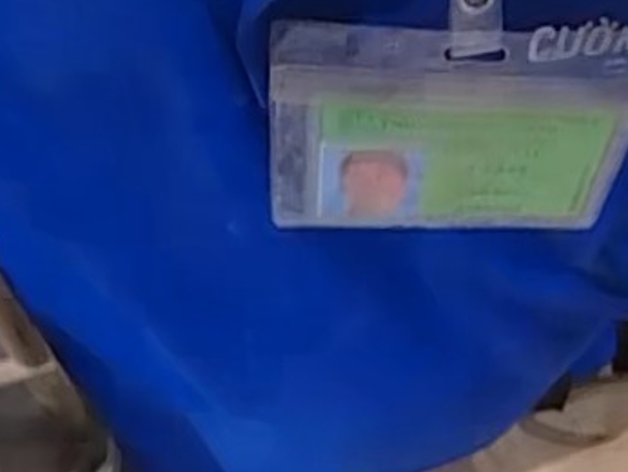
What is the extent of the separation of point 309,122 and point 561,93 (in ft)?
0.223

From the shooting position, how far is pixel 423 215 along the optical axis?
31.6cm

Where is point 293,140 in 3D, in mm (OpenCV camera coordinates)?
(-5, -26, 285)

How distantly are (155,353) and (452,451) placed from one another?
0.186m

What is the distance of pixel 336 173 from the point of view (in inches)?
11.67

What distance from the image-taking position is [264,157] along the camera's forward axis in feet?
0.954

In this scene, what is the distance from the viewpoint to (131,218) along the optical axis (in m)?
0.328

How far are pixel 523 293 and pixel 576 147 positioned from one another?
0.366ft

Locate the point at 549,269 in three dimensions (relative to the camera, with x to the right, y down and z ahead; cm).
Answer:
(8.7, 1.2, 37.2)

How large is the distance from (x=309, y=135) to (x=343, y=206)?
0.035 meters

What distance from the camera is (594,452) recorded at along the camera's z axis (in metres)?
0.615

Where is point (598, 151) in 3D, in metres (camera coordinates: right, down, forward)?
(0.081, -0.024, 0.287)

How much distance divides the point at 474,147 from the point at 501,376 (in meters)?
0.196

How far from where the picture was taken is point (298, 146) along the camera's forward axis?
11.28 inches

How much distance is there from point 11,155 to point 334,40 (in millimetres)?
110

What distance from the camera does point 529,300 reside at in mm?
396

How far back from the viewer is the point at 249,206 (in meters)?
0.314

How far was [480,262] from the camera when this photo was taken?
35.5cm
